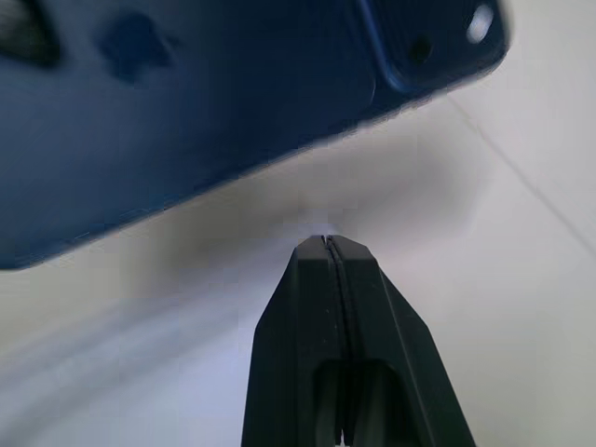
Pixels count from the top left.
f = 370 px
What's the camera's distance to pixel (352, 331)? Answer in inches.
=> 2.4 inches
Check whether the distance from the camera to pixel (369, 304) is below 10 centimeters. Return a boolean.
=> true
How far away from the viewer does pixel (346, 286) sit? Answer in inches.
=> 2.7 inches
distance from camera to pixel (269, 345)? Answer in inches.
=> 2.4 inches
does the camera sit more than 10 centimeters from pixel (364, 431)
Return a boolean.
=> false
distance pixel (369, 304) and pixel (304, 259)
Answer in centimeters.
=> 1.7 centimeters
